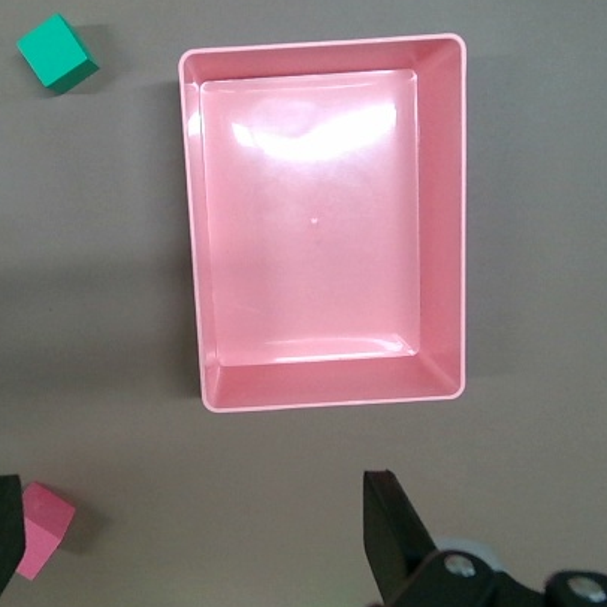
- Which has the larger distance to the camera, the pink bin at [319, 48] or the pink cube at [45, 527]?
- The pink cube sits farther back.
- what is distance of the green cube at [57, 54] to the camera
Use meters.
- It's 0.53 m away.
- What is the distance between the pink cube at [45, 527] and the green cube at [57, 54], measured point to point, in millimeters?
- My estimate is 475 mm.
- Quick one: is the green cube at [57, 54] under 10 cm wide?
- yes
